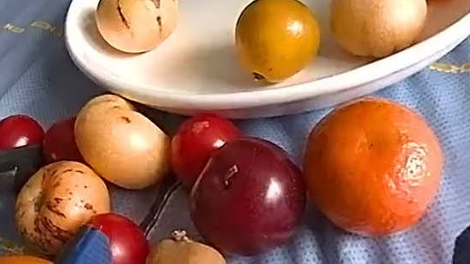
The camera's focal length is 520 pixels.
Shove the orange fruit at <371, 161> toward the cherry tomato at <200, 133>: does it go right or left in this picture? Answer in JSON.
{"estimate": "left"}
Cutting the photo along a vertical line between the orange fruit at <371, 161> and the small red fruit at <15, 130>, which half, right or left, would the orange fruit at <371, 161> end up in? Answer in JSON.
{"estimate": "right"}
